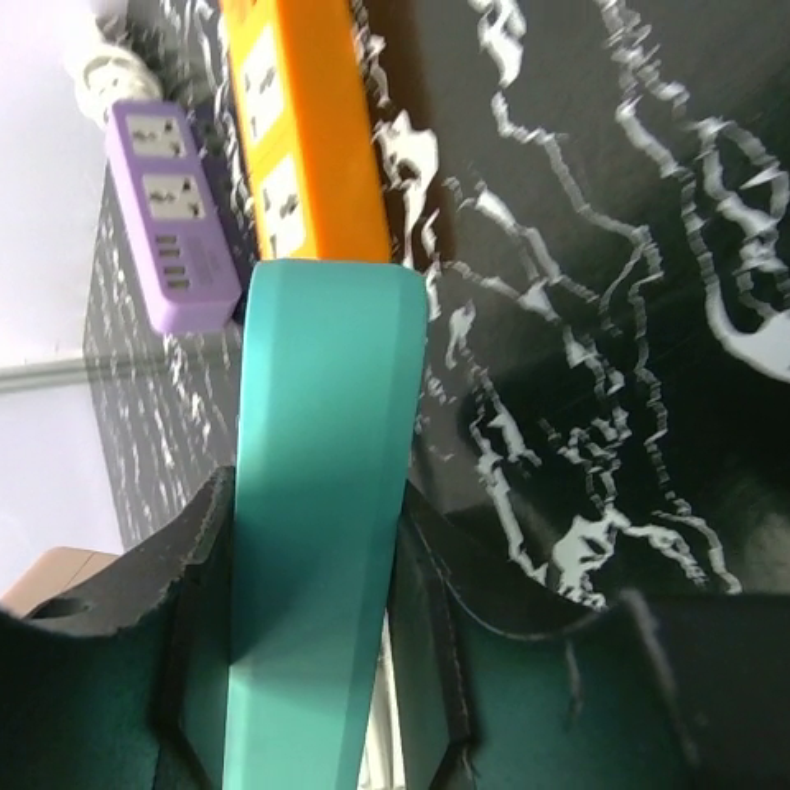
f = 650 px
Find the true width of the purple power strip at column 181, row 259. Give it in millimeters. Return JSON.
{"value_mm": 55}
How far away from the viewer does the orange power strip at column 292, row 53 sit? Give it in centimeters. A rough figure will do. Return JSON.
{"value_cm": 23}
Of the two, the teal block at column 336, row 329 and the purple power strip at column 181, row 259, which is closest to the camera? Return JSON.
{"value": "teal block"}
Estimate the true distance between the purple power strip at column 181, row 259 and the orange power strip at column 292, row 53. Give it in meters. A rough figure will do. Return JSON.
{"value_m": 0.17}
